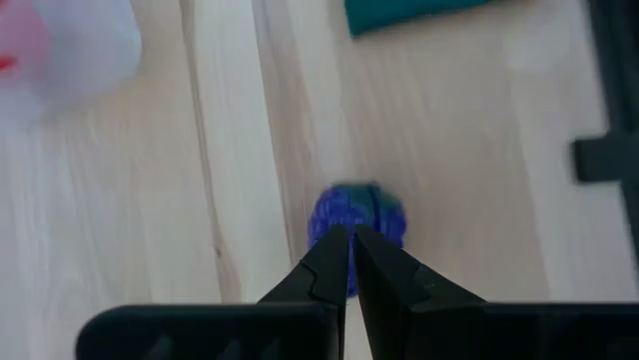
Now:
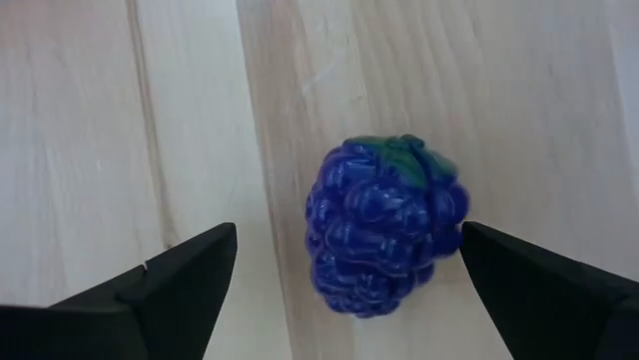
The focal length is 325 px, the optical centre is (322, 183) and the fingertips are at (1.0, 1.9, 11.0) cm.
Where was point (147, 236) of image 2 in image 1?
[203, 244]
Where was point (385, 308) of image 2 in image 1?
[353, 289]
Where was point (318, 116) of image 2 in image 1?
[319, 163]
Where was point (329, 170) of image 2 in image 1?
[321, 202]
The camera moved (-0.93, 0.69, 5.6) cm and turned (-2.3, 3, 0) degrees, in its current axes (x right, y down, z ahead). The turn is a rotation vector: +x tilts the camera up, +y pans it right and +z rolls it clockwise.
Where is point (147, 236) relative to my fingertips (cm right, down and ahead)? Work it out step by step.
Same point in image 1: (203, 244)
Lens distortion: small
With the camera's turn undone = (203, 244) rotated by (2.3, -3, 0) degrees = (184, 232)
Shift in x = 184 − 147 = 37 px
Pixels from centre = 184 − 322 = -138 px
Depth = (focal length × move right − pixels from centre × move ahead) / shift = (325 × (-0.93) − (-138) × 5.6) / 37 = (-302.25 − (-772.8)) / 37 = 470.55 / 37 = 12.7 cm
Right of the camera = (x − centre x) × depth / focal length = (147 − 322) × 12.7 / 325 = -6.8 cm
Down from the camera = (y − centre y) × depth / focal length = (236 − 183) × 12.7 / 325 = 2.1 cm
Offset = (right, down, depth) − fingertips = (-6.8, 2.1, 12.7) − (1.0, 1.9, 11.0) = (-7.8, 0.2, 1.7) cm
Is that point where the fingertips would close? no
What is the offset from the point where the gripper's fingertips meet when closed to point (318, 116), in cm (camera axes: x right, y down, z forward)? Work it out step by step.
Same point in image 1: (319, 163)
Lens distortion: small
With the camera's turn undone = (319, 163) rotated by (2.3, -3, 0) degrees = (302, 150)
Shift in y = 150 − 116 = 34 px
Pixels from centre = 150 − 183 = -33 px
Depth = (focal length × move down − pixels from centre × move ahead) / shift = (325 × 0.69 − (-33) × 5.6) / 34 = (224.25 − (-184.8)) / 34 = 409.05 / 34 = 12.0 cm
Right of the camera = (x − centre x) × depth / focal length = (318 − 322) × 12.0 / 325 = -0.1 cm
Down from the camera = (y − centre y) × depth / focal length = (116 − 183) × 12.0 / 325 = -2.5 cm
Offset = (right, down, depth) − fingertips = (-0.1, -2.5, 12.0) − (1.0, 1.9, 11.0) = (-1.1, -4.4, 1.0) cm
Is that point where the fingertips would close? no
